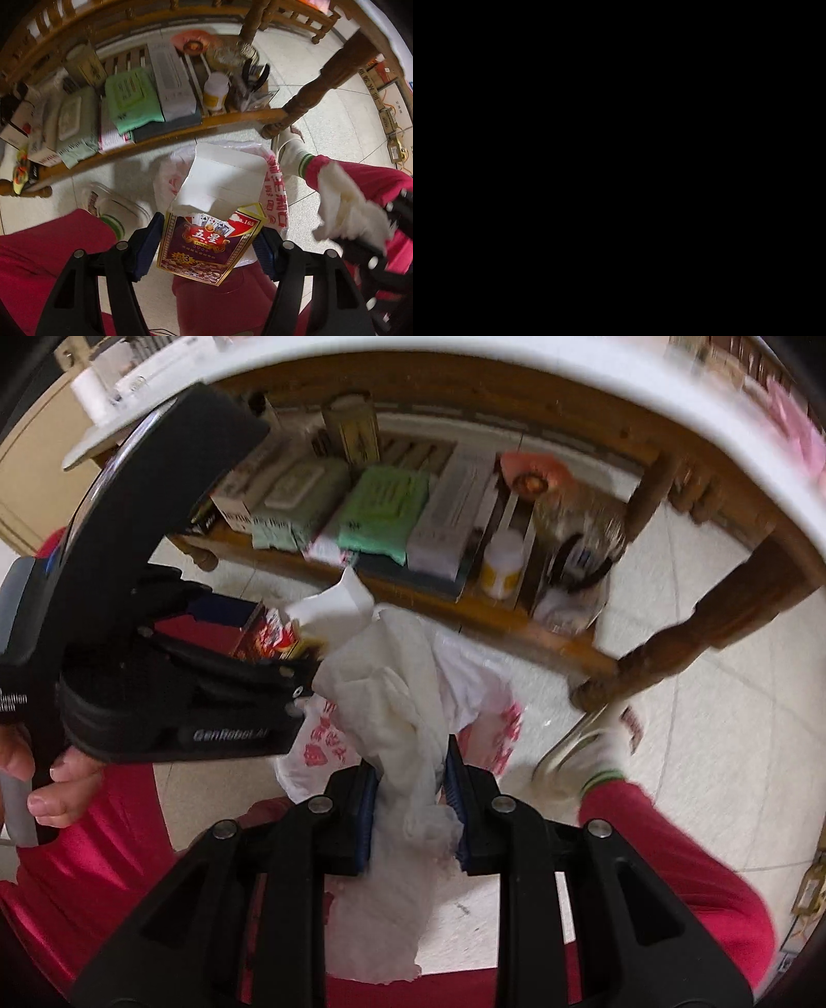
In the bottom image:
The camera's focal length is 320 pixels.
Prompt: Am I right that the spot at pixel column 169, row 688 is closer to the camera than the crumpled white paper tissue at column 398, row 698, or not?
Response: Yes.

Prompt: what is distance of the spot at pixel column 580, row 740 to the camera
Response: 463mm.

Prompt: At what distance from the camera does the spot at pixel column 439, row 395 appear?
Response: 779mm.

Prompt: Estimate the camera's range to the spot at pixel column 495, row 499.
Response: 441mm.

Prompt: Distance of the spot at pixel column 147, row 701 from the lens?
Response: 60mm.

